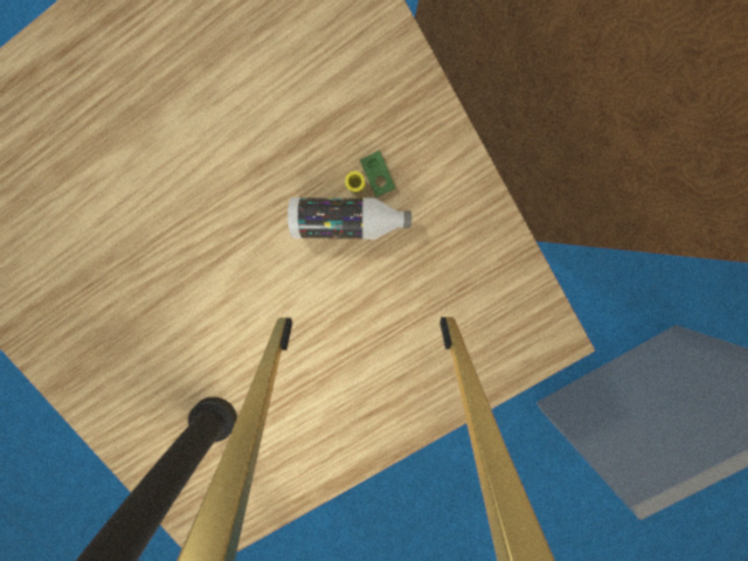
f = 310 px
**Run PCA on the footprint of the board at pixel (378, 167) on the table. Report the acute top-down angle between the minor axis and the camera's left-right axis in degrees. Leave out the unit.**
24

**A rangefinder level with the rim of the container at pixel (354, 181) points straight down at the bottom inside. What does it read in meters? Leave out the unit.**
0.034

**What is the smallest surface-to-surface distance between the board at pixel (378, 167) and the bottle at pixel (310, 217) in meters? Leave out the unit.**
0.010

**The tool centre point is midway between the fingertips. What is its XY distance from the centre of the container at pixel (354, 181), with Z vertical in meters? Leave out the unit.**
0.119

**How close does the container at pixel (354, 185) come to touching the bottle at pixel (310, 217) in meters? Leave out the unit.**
0.010

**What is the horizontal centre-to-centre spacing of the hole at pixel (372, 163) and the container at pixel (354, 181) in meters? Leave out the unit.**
0.043

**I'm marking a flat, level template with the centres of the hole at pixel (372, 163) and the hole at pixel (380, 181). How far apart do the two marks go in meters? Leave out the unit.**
0.031

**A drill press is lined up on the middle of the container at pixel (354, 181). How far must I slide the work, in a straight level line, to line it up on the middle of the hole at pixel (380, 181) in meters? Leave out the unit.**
0.043

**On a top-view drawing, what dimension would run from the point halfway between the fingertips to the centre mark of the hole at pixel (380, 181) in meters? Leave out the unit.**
0.121

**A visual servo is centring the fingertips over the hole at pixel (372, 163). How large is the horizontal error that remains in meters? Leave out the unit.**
0.148

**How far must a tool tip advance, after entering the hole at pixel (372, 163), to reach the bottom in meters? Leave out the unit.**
0.007

